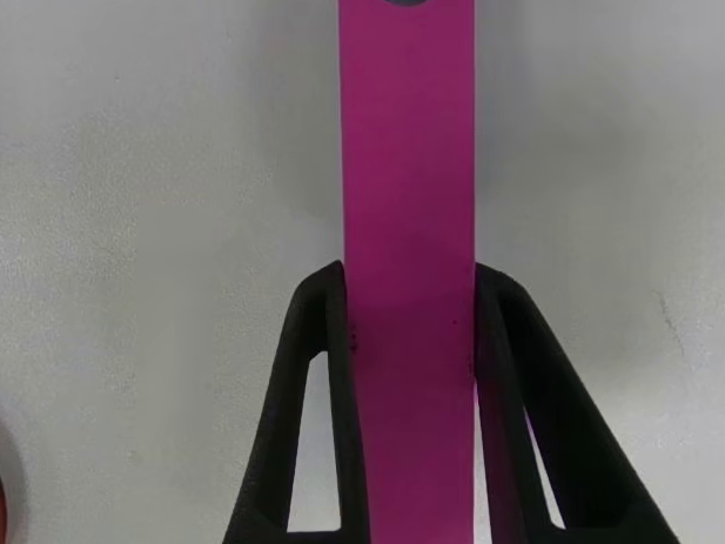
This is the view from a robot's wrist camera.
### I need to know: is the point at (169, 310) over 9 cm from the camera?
yep

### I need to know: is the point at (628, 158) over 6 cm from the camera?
yep

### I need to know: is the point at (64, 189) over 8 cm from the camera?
yep

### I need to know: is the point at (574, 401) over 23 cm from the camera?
nope

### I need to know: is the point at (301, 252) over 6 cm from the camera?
yep

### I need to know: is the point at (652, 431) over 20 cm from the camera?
nope

